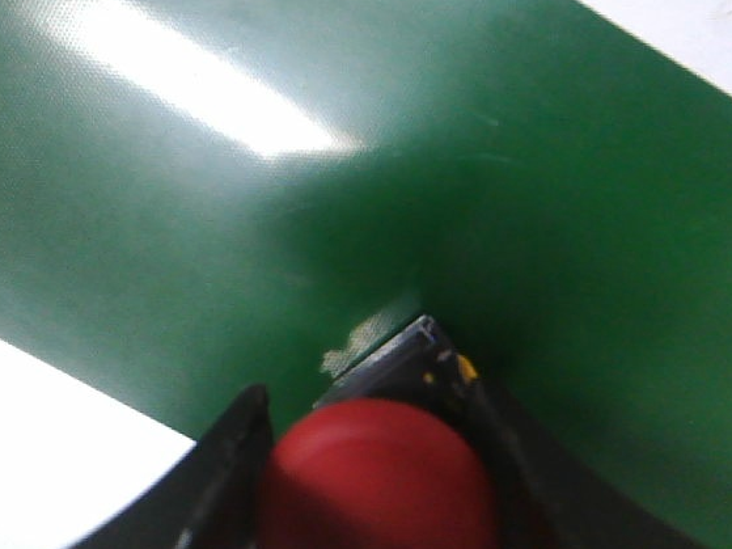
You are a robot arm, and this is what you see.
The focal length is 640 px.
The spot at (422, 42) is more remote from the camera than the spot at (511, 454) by 7 centimetres.
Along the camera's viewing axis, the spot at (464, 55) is 16 centimetres out.
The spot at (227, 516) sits 8 centimetres from the camera.
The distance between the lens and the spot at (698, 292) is 17 centimetres.
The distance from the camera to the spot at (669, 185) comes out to 17 centimetres.
